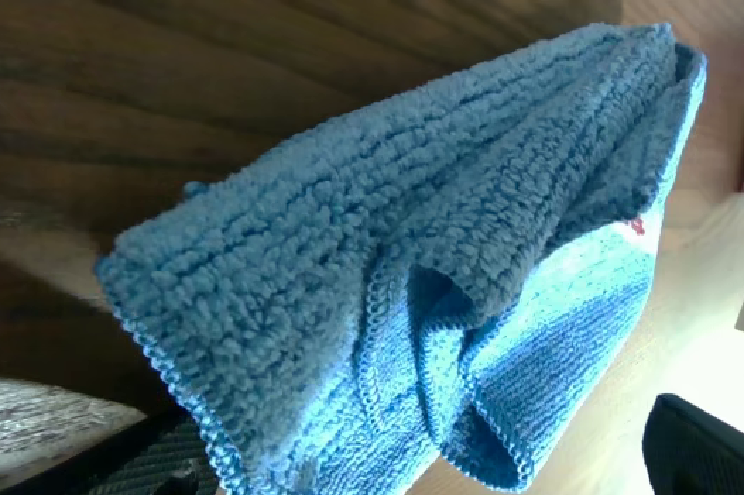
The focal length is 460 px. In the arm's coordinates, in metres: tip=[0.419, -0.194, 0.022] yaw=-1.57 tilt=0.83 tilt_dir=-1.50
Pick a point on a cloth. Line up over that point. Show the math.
Cloth: pixel (379, 298)
Going straight down, the gripper lands at: (426, 416)
Offset right in the image ≈ -0.013 m
Offset up in the image ≈ 0.033 m
Image right, in the arm's axes = (cos(yaw), sin(yaw)) = (cos(-1.57), sin(-1.57)) = (0.001, -1.000)
Image up, in the arm's axes = (-sin(yaw), cos(yaw)) = (1.000, 0.001)
Move = offset right × image right + offset up × image up = -0.013 × (0.001, -1.000) + 0.033 × (1.000, 0.001) = (0.033, 0.013) m
New position = tip + move = (0.419, -0.194) + (0.033, 0.013) = (0.452, -0.181) m
Distance to move = √(0.033² + 0.013²) = 0.035 m
Lined up before the move (within 0.02 m)? 0.035 ≥ 0.02, so no
